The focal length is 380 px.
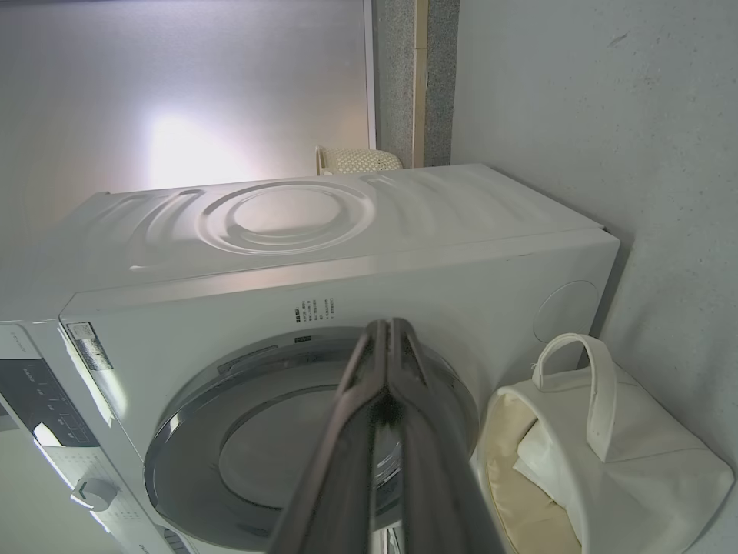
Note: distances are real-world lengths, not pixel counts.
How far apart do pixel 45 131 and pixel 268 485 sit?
1179 mm

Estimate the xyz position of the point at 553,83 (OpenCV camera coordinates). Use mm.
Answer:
(327, -344, 645)

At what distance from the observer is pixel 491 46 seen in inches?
32.52

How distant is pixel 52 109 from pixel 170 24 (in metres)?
0.415

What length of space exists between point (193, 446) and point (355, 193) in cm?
46.4

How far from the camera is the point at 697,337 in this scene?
0.439 metres

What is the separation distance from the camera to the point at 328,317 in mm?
483

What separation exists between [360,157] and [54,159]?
2.982ft

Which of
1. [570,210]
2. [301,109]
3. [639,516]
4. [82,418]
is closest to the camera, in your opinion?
[639,516]

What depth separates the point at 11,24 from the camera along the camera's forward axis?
965 mm

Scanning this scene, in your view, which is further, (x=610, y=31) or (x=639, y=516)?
(x=610, y=31)

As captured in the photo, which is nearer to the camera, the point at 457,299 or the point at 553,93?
the point at 457,299

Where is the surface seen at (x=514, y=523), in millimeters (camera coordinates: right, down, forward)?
(245, 418, 617)

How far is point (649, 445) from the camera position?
425mm

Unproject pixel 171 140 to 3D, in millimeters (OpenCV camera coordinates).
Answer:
(-616, -423, 1186)

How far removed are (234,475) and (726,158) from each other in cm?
79.1

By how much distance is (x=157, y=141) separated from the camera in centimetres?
117.9

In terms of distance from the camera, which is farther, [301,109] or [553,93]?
[301,109]

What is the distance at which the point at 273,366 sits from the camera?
461 millimetres

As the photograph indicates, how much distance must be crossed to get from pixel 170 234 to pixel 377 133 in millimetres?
951

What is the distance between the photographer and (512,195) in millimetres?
670

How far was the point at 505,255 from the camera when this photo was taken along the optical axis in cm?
49.1

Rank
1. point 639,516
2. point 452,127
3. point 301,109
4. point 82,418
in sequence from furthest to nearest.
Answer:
point 301,109, point 452,127, point 82,418, point 639,516
